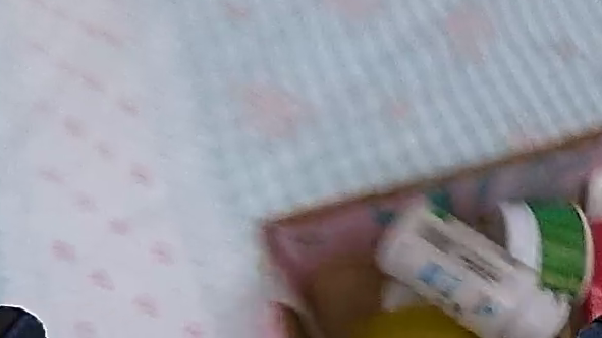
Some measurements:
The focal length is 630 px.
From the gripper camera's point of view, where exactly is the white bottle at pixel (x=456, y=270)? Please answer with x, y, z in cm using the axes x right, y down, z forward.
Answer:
(7.5, 6.7, 31.8)
